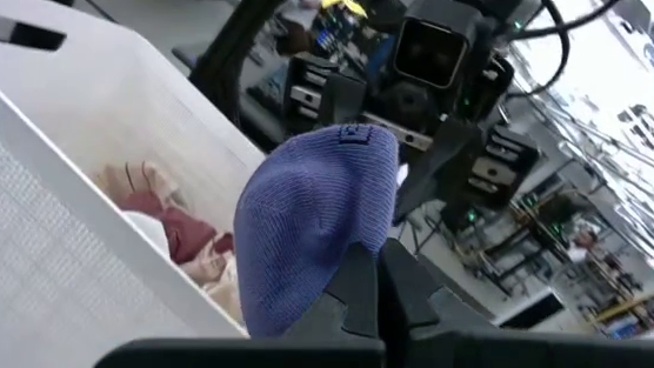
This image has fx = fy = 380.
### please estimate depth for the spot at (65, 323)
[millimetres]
249 millimetres

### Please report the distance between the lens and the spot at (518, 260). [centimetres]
447.2 centimetres

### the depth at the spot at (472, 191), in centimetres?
27.2 centimetres

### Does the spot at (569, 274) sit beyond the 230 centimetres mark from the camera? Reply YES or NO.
YES

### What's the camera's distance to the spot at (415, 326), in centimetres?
6.2 centimetres

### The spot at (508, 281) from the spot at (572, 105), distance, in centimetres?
211.0 centimetres

